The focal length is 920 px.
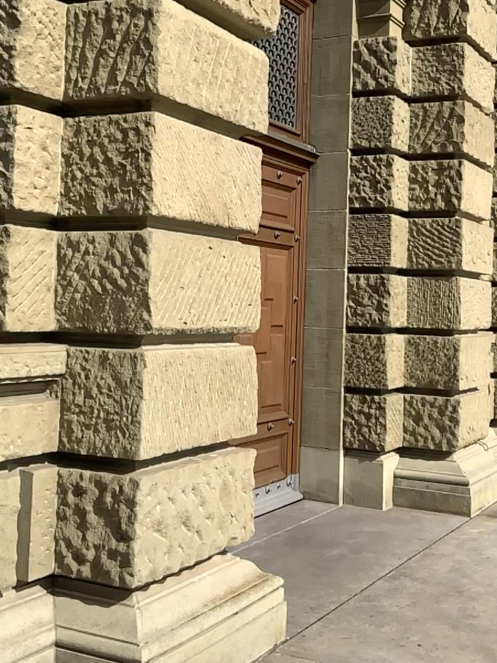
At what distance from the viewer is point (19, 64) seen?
399cm

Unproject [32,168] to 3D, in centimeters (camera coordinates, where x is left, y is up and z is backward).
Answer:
(92, 70, -398)

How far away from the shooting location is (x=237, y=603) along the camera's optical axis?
4326mm

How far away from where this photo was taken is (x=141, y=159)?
394cm

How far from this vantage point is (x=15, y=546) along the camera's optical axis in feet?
12.8

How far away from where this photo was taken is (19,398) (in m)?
3.89

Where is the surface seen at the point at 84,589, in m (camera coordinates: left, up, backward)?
(0.68, -1.08, -4.08)

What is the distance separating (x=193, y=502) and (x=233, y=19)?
2.25 m

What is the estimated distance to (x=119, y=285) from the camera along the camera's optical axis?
3.99 meters

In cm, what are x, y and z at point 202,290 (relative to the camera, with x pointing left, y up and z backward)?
(21, 19, -420)

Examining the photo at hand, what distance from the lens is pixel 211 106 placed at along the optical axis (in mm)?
4202

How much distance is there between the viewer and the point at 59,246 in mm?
4014

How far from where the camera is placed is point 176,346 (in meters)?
4.11

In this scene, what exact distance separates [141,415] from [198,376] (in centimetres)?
41
